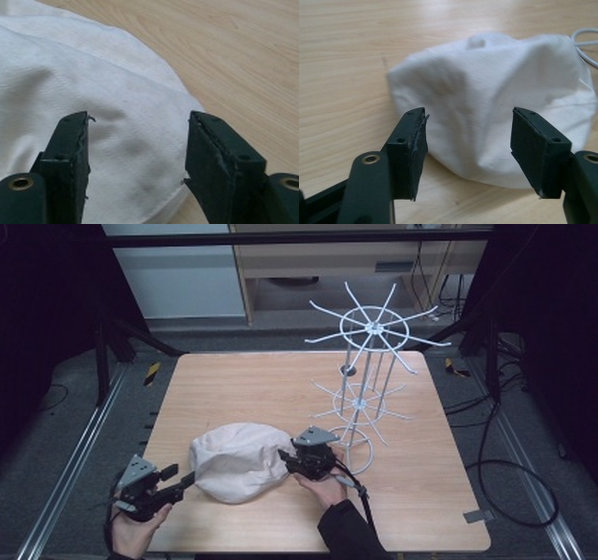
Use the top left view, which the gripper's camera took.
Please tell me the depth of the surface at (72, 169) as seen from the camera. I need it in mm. 71mm.
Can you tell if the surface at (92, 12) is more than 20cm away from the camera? Yes.
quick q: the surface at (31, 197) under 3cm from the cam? No.
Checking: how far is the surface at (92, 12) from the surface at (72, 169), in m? 0.270m.
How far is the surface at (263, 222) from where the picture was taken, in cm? 7.3cm.
